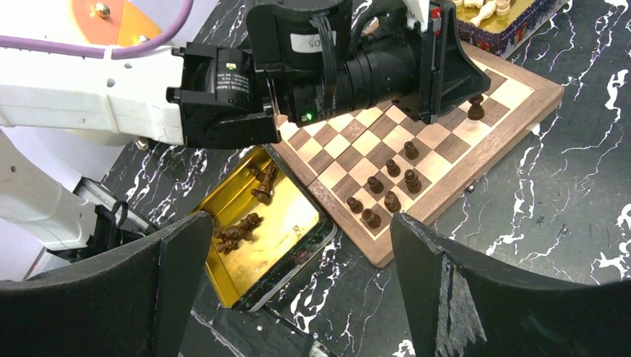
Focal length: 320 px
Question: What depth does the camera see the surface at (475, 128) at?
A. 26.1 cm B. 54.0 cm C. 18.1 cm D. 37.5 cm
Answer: D

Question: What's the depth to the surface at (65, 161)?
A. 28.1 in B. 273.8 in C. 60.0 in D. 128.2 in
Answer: A

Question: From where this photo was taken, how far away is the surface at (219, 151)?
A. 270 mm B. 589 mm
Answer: B

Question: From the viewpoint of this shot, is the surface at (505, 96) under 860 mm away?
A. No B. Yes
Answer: B

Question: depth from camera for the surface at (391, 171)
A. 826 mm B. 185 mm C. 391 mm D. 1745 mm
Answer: C

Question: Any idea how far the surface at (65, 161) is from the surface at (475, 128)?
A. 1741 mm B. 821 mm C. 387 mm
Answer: B

